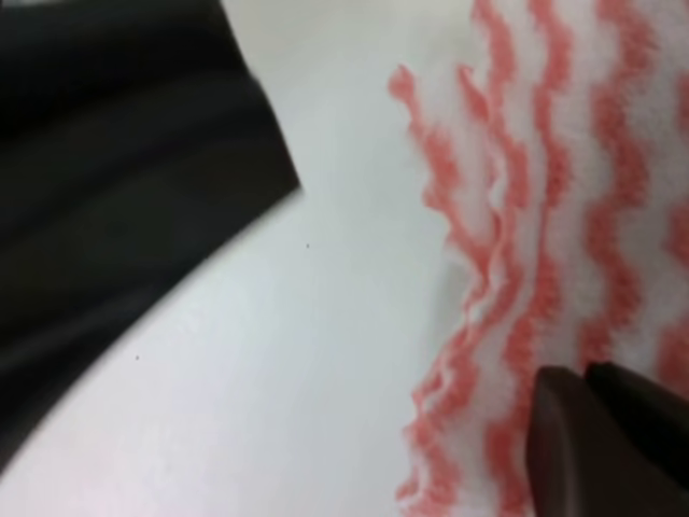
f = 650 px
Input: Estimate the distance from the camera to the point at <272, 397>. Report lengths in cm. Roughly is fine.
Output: approximately 20 centimeters
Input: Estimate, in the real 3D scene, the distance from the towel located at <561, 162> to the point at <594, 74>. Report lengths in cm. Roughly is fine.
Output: approximately 2 centimeters
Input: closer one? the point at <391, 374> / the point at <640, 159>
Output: the point at <640, 159>
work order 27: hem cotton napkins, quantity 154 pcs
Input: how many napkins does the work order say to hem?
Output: it says to hem 154 pcs.
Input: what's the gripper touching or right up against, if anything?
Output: looks like a striped cloth
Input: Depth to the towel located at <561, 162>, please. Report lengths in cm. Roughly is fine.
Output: approximately 13 centimeters
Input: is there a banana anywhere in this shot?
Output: no
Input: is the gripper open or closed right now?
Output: open
